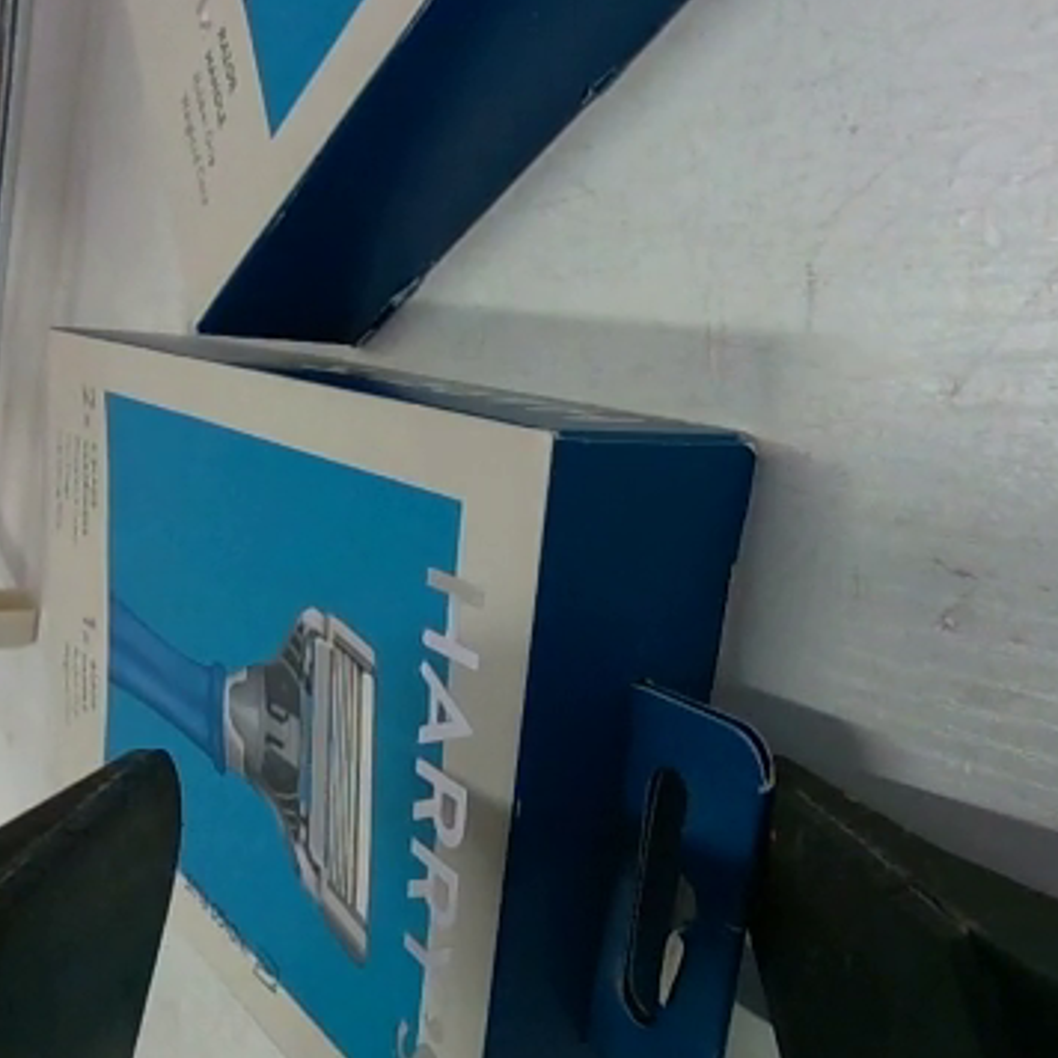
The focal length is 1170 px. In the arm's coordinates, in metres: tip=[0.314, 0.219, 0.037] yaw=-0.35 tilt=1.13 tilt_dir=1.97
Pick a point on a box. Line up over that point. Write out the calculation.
Box: pixel (358, 69)
Going straight down, the gripper lands at: (446, 760)
Gap right in the image ≈ -0.023 m
Gap up in the image ≈ 0.090 m
Image right, in the arm's axes = (cos(yaw), sin(yaw)) = (cos(-0.35), sin(-0.35)) = (0.939, -0.343)
Image up, in the arm's axes = (-sin(yaw), cos(yaw)) = (0.343, 0.939)
Move = gap right × image right + gap up × image up = -0.023 × (0.939, -0.343) + 0.090 × (0.343, 0.939) = (0.009, 0.092) m
Goal = tip + move = (0.314, 0.219) + (0.009, 0.092) = (0.323, 0.311) m
Length of the move = √(0.009² + 0.092²) = 0.092 m
Lined up to begin with (within 0.02 m)? 0.092 ≥ 0.02, so no
